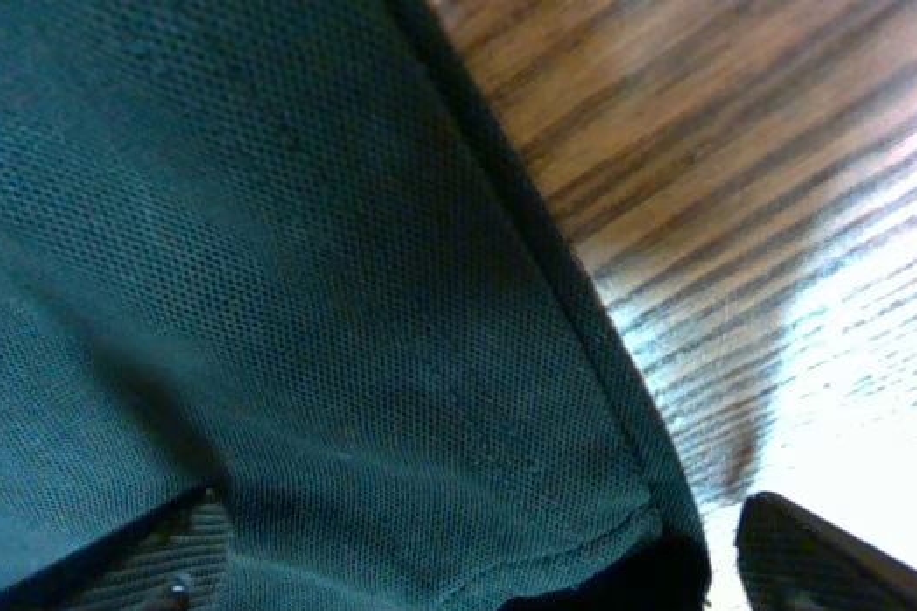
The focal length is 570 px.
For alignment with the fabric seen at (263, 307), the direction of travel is left.
